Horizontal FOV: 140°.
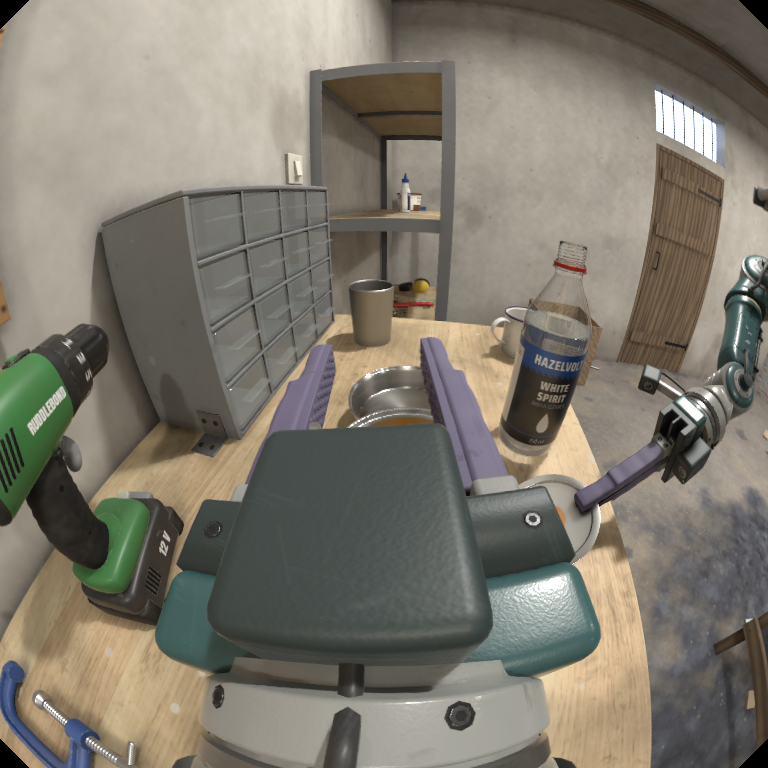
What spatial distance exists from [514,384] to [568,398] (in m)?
0.06

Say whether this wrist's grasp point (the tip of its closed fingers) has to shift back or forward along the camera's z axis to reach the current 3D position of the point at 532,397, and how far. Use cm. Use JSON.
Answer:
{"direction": "forward", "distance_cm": 13.7}

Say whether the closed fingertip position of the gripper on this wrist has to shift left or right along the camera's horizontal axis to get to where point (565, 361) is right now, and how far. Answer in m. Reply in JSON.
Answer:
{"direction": "right", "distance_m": 0.179}

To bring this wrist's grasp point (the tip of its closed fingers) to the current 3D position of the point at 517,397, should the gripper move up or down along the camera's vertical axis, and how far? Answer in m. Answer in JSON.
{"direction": "down", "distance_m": 0.030}

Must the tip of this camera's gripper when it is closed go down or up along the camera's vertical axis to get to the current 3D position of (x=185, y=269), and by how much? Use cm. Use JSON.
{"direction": "up", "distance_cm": 9.7}

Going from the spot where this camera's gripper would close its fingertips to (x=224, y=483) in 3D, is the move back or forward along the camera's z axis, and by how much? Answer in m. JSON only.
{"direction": "forward", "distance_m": 0.143}

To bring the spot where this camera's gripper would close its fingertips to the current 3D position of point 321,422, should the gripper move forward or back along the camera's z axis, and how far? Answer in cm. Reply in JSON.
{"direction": "back", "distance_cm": 4.2}

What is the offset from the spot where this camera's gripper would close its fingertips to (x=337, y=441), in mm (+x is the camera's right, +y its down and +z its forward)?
(-4, 25, -120)

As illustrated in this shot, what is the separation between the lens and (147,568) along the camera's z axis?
0.585ft

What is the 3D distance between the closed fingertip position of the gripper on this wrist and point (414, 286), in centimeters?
173.7

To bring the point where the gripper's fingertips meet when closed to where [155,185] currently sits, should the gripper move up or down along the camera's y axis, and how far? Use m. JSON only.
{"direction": "up", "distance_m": 0.269}

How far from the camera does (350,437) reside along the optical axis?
0.05 meters

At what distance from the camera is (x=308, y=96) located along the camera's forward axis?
0.63 meters

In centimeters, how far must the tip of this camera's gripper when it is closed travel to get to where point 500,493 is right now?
11.6

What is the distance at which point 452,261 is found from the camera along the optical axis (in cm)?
227.8

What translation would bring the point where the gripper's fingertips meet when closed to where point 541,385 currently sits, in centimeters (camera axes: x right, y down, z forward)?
(16.3, 1.7, 12.4)

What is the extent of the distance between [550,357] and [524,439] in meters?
0.11

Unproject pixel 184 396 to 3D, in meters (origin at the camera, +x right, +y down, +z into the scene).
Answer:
(-0.257, 0.016, 0.350)

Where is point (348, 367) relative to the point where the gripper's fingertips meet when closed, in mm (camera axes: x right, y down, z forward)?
(-56, -12, 357)

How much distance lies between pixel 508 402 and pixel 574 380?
0.08 metres
